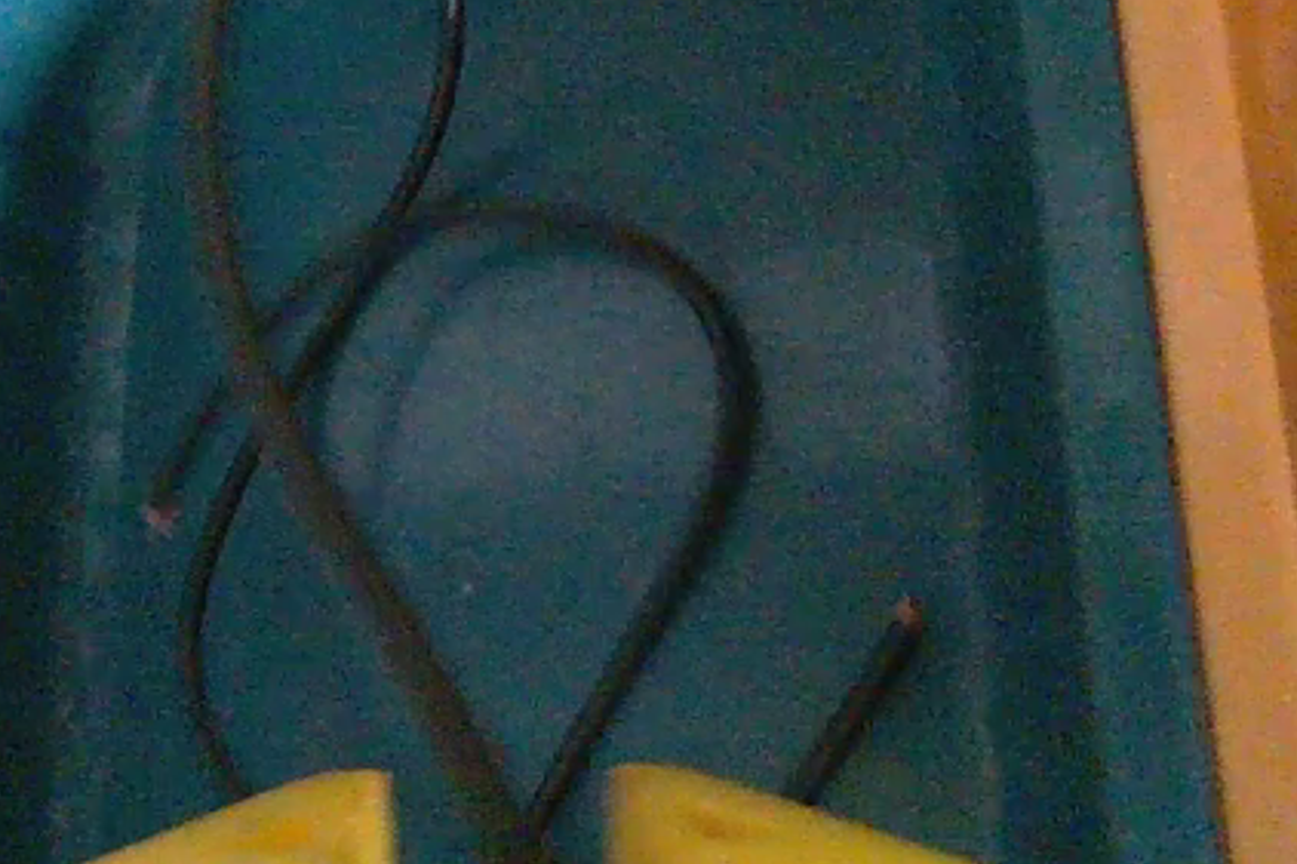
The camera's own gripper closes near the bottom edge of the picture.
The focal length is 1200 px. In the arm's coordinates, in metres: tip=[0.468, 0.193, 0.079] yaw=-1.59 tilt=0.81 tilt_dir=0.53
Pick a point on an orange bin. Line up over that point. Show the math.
Orange bin: at (1218, 99)
Going straight down, the gripper lands at: (726, 768)
Error right in the picture ≈ 0.054 m
Error up in the picture ≈ 0.046 m
Picture right, in the arm's axes = (cos(yaw), sin(yaw)) = (cos(-1.59), sin(-1.59)) = (-0.019, -1.000)
Picture up, in the arm's axes = (-sin(yaw), cos(yaw)) = (1.000, -0.019)
Move = error right × picture right + error up × picture up = 0.054 × (-0.019, -1.000) + 0.046 × (1.000, -0.019) = (0.045, -0.055) m
New position = tip + move = (0.468, 0.193) + (0.045, -0.055) = (0.513, 0.138) m
Distance to move = √(0.045² + (-0.055)²) = 0.071 m
Already lined up (within 0.02 m)? 0.071 ≥ 0.02, so no
